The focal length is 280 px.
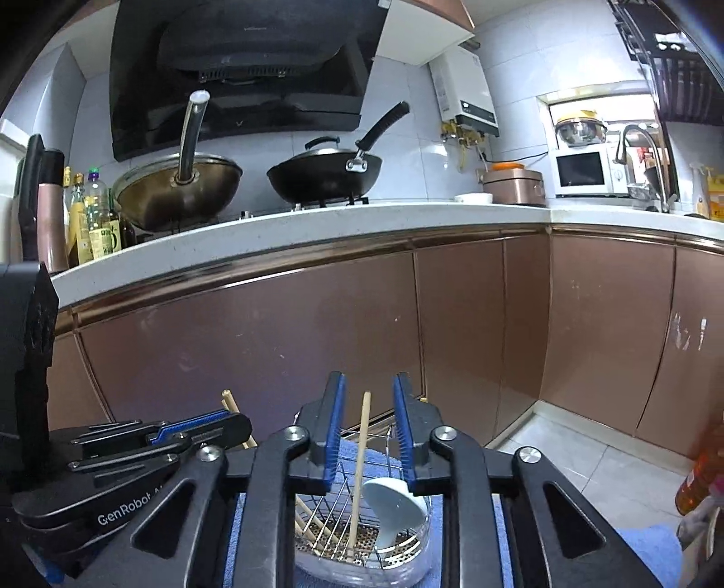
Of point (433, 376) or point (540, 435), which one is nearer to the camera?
point (433, 376)

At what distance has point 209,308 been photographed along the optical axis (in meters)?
0.326

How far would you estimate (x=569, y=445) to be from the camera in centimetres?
72.5

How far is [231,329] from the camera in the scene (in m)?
0.346

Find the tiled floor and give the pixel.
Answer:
[588,466]

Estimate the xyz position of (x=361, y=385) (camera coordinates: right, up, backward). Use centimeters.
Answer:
(-1.2, -13.4, -47.1)

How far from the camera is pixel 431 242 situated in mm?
496

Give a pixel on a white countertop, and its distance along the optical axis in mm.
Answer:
[272,235], 347 mm

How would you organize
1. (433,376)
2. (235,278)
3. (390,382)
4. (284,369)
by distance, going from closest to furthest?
(235,278) < (284,369) < (390,382) < (433,376)

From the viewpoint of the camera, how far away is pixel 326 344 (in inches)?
16.66

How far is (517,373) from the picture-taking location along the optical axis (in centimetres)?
76.6

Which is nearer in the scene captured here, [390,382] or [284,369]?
[284,369]

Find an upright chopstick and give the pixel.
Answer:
(360, 471)

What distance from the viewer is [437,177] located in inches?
46.50

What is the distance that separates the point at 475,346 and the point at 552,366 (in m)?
0.488

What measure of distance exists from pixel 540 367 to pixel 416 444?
1.005 m

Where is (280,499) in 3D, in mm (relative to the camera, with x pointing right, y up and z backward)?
(-22, -48, -56)

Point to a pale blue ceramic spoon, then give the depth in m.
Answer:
(394, 511), 0.146 m

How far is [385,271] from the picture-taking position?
0.455m

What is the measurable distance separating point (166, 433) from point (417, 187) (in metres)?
1.229

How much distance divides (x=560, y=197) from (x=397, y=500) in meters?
1.493
